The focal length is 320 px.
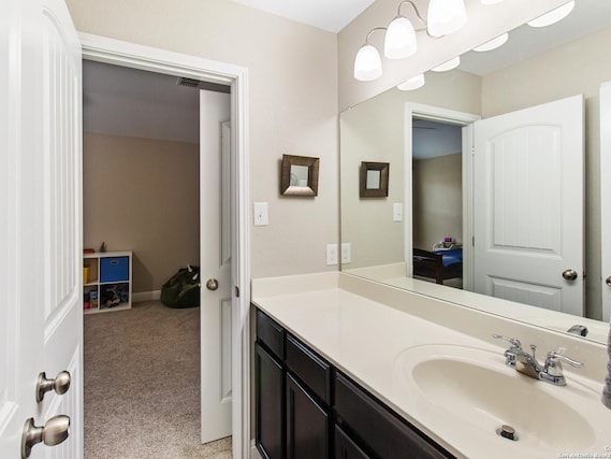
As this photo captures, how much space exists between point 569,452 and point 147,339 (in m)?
3.50

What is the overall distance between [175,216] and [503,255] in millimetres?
4731

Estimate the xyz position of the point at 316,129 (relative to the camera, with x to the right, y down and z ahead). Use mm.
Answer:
(62, -585, 1899)

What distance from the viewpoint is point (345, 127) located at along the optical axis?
6.33 feet

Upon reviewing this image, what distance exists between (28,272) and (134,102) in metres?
3.43

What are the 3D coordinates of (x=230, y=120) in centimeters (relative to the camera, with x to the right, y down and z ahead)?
(-44, -63, 190)

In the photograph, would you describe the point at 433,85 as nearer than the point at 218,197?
Yes

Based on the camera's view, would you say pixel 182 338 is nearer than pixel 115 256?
Yes

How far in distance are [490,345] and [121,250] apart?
4.83 metres

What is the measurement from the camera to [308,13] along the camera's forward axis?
5.73 ft

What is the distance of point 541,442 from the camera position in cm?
79

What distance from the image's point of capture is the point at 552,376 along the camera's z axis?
0.86m

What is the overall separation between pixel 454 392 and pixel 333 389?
1.22ft

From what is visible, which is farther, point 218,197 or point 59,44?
point 218,197

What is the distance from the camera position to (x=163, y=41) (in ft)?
4.99

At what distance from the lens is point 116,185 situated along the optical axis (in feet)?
15.1

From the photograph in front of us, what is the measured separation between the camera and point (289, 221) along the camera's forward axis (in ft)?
5.96

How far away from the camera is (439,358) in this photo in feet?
3.39

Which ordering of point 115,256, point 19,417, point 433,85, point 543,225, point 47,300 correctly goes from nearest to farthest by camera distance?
point 19,417 < point 47,300 < point 543,225 < point 433,85 < point 115,256

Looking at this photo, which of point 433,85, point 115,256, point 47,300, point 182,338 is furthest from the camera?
point 115,256

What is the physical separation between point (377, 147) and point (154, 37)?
122 cm

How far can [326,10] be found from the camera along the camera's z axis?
5.65ft

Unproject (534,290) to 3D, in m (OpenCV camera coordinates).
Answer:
(0.77, 0.21, 1.09)
